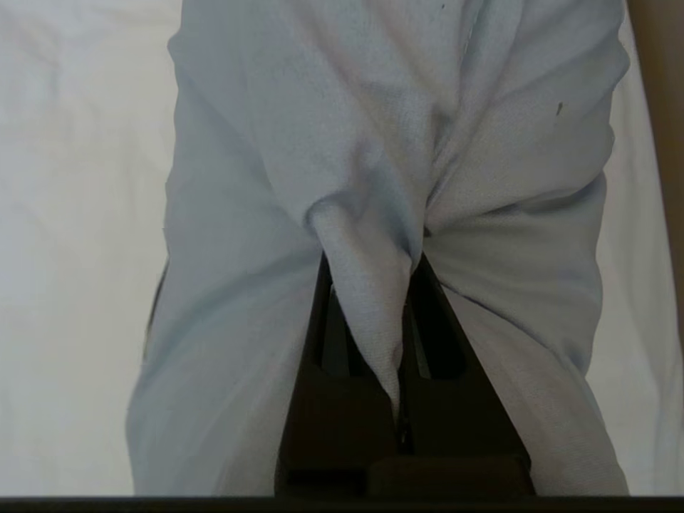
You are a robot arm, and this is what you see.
Which is nearest the camera out of the point at column 87, row 438 and the point at column 85, row 194? -> the point at column 87, row 438
Of the two, the point at column 662, row 345 and the point at column 675, row 43, which one is farther back? -> the point at column 675, row 43
Which one's further back, the point at column 650, row 85 or the point at column 22, row 376? -> the point at column 650, row 85
depth of the point at column 680, row 184
Use centimetres. -> 46.3 cm
